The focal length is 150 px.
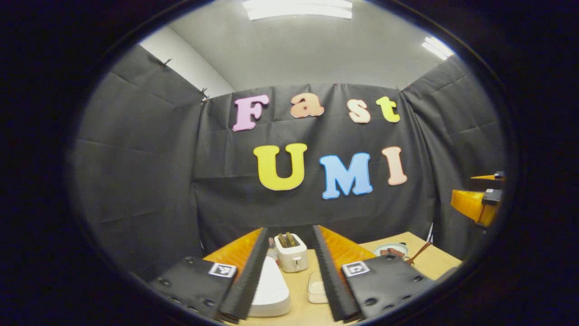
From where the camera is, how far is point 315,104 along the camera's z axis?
104.0 centimetres

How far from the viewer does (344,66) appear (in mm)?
1912

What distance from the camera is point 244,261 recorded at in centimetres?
7.6

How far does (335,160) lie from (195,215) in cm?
117.1

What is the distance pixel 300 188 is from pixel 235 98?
102.6 centimetres

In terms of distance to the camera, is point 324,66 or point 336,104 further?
point 324,66

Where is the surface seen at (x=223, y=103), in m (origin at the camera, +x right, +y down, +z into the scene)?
(-0.599, -0.623, 1.096)

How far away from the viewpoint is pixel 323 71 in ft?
7.07

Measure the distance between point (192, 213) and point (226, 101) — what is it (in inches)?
43.73

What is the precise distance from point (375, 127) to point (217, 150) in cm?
124.3

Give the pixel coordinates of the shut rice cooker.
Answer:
(270,290)

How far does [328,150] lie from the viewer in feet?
3.17

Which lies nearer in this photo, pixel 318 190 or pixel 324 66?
pixel 318 190

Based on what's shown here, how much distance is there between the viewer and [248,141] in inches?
40.08

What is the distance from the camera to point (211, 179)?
0.97 m

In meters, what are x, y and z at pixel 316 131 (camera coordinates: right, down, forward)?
(0.192, -0.272, 1.003)

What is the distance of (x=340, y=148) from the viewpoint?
0.96 m

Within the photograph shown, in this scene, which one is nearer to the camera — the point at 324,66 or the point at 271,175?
the point at 271,175
